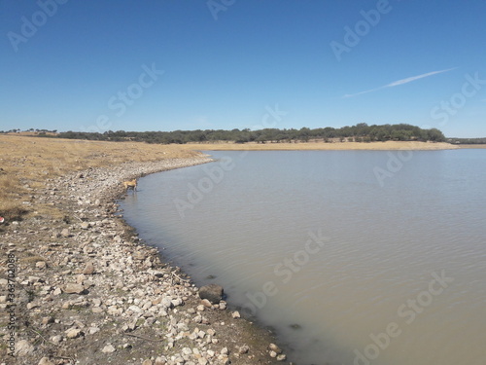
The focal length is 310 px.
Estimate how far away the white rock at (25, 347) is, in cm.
491.8
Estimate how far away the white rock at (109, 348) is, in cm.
525.4
